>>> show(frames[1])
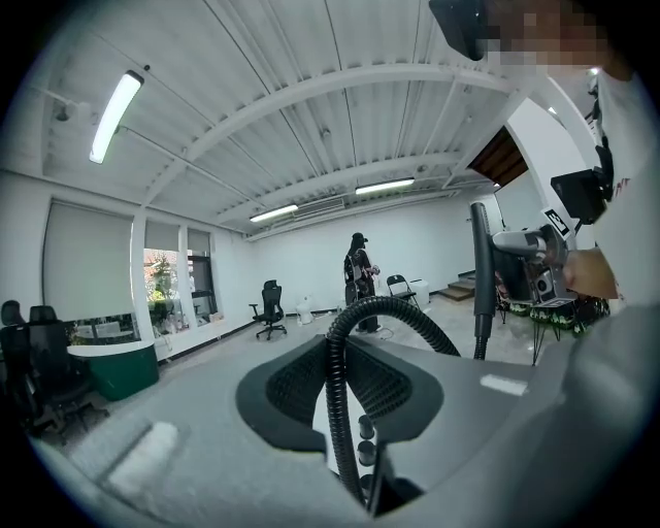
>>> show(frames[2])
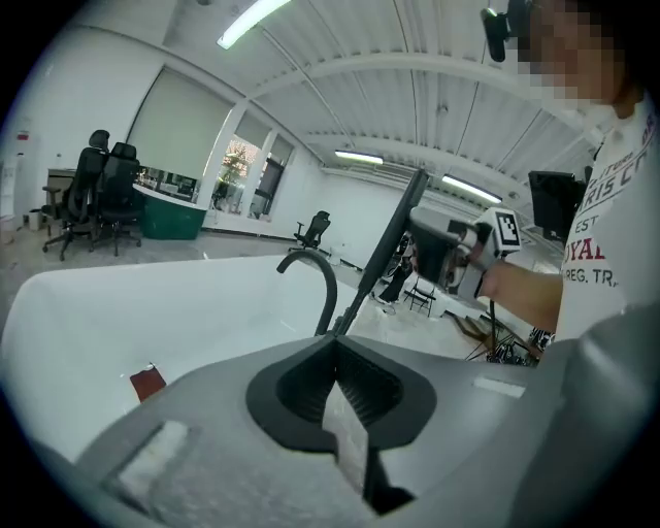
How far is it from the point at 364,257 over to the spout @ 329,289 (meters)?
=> 3.95 m.
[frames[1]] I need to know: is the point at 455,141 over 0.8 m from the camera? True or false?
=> True.
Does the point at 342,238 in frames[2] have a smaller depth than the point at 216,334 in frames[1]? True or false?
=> False.
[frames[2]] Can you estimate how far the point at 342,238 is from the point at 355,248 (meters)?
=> 0.46 m.
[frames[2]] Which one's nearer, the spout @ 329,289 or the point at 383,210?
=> The spout @ 329,289.
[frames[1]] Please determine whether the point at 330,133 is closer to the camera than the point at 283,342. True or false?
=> True.
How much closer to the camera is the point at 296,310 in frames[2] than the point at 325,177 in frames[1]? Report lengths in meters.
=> 1.48 m.
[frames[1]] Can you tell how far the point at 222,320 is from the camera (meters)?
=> 2.97 m.
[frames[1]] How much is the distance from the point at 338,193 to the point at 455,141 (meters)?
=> 2.52 m.
